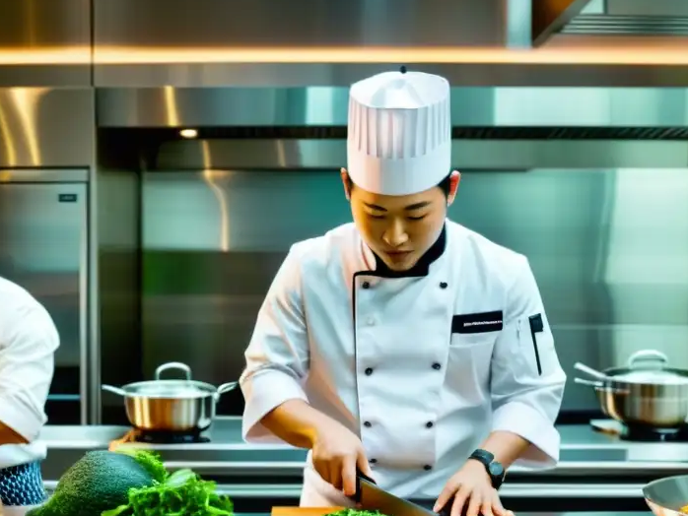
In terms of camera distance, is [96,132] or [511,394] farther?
[96,132]

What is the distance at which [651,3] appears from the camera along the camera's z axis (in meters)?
2.70

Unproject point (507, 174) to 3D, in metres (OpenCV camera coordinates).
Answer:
(0.70, -0.36, 4.13)

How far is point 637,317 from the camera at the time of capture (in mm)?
4103

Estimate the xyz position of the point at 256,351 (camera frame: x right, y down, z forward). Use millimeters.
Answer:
(-183, 196, 2008)

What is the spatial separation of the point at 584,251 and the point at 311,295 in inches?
92.8

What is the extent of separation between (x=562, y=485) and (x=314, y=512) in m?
1.49

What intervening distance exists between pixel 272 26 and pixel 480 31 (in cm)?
80

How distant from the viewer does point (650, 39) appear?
12.4ft

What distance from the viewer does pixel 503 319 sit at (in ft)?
6.60

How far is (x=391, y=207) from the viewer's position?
176cm

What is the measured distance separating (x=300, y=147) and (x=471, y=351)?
2.10m

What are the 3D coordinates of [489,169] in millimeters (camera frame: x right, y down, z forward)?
(615, -372, 4067)

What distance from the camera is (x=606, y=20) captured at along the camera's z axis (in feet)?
9.70

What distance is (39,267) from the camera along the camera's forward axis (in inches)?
143

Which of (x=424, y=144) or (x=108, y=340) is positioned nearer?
(x=424, y=144)

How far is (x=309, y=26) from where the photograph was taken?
3.72 metres

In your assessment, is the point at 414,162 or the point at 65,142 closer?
the point at 414,162

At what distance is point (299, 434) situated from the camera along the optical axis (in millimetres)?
1869

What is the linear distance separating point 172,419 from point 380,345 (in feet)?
4.55

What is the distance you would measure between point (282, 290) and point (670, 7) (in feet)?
4.81
